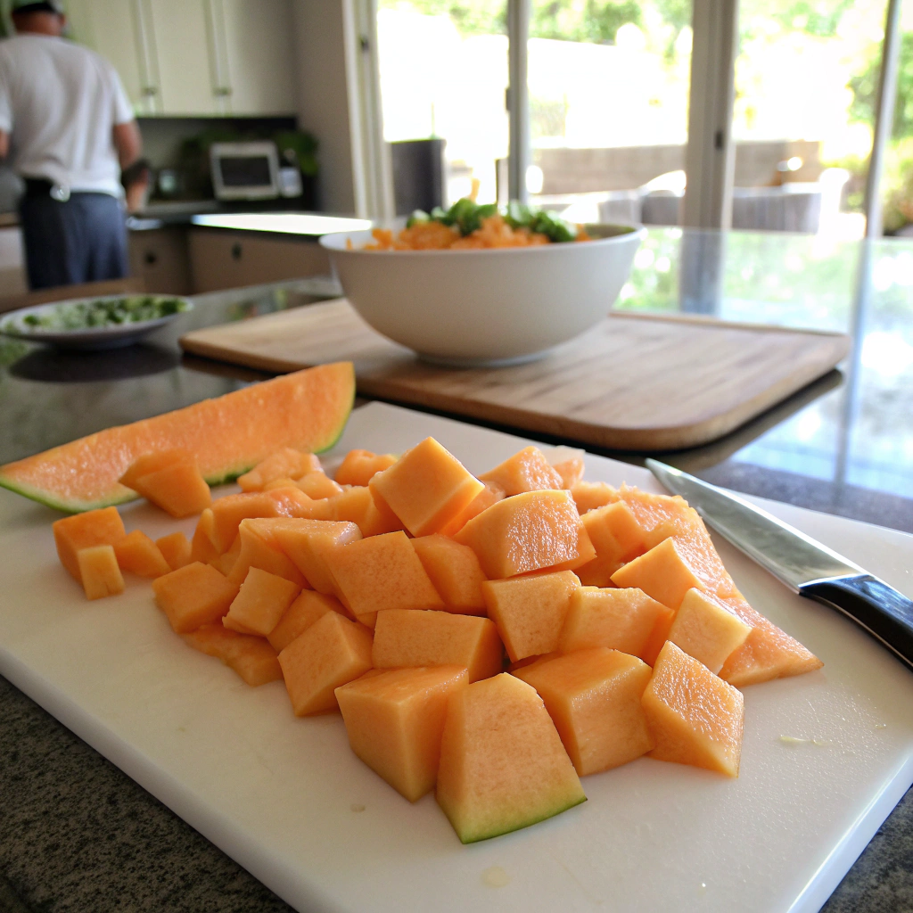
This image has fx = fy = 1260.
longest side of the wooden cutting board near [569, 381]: 503 mm.
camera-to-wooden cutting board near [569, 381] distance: 976 mm.
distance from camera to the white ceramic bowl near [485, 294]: 949 mm.
